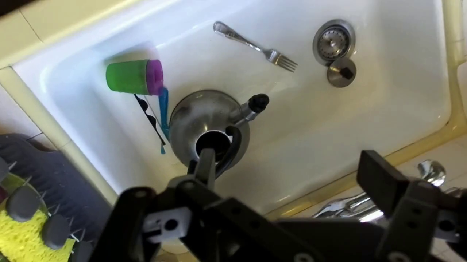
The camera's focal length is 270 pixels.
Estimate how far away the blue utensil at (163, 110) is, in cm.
67.2
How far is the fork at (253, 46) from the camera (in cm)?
64.5
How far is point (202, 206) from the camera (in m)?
0.10
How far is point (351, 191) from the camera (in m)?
0.59
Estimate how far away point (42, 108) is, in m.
0.44
